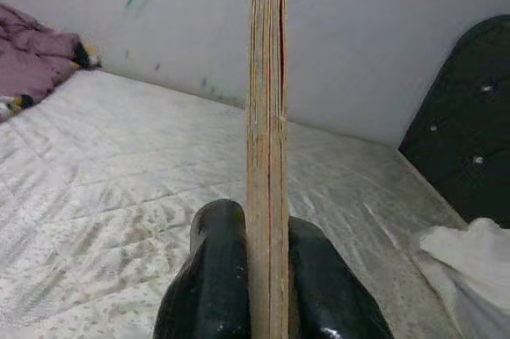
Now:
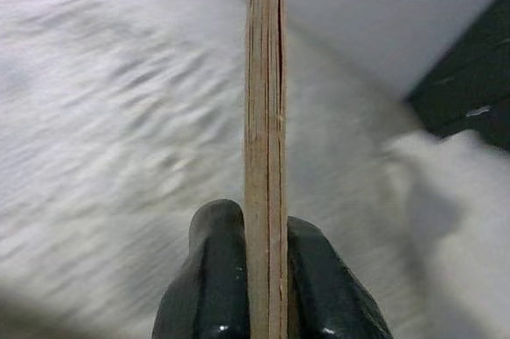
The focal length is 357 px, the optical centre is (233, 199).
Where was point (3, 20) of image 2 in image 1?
[98, 313]
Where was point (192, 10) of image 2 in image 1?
[204, 177]
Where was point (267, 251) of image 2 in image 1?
moved
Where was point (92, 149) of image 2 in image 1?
out of view
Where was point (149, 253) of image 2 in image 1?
out of view
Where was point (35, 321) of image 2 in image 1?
out of view
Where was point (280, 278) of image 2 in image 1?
moved
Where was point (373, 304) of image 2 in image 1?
on the gripper
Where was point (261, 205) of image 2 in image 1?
moved
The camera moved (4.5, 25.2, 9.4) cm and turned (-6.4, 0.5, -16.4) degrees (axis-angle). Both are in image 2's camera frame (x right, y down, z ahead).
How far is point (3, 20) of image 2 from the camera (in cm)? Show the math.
In image 1: (98, 313)
Lens distortion: small
With the camera's turn undone = (98, 313) rotated by (6.4, -0.5, 16.4) degrees = (77, 229)
Shift in y = 229 - 20 = 209 px
Pixels from centre = 229 - 199 = 30 px
Depth = (focal length × move down - pixels from centre × move ahead) / shift = (357 × 25.2 - 30 × 9.4) / 209 = (8996.4 - 282) / 209 = 8714.4 / 209 = 41.7 cm
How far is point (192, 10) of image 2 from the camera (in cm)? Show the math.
In image 1: (204, 177)
Lens distortion: small
With the camera's turn undone = (204, 177) rotated by (6.4, -0.5, 16.4) degrees = (214, 129)
Shift in y = 129 - 10 = 119 px
Pixels from centre = 129 - 199 = -70 px
Depth = (focal length × move down - pixels from centre × move ahead) / shift = (357 × 25.2 - (-70) × 9.4) / 119 = (8996.4 - (-658)) / 119 = 9654.4 / 119 = 81.1 cm
